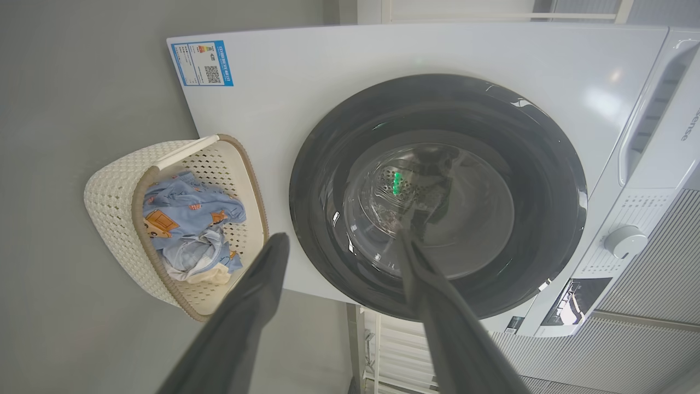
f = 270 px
- distance from camera to the knob @ 625,240, in centimeters?
- From the lens, the knob @ 625,240 is about 38.3 cm away.
- The knob @ 625,240 width, in centimeters?
- The knob @ 625,240 is approximately 5.3 cm in width.
